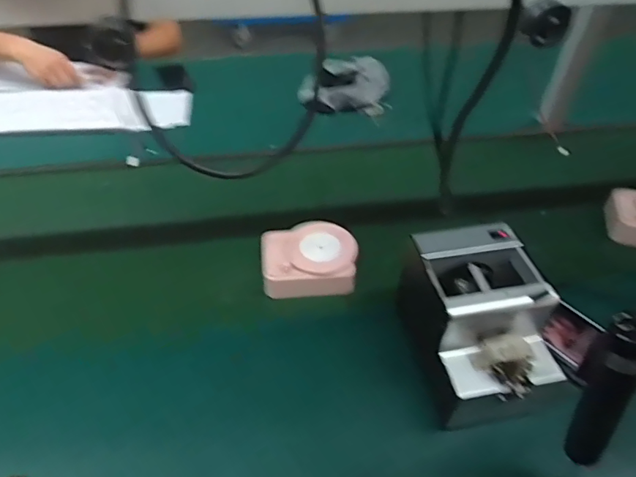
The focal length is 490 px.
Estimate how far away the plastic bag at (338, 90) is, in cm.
107.7
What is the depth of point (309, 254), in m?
0.691
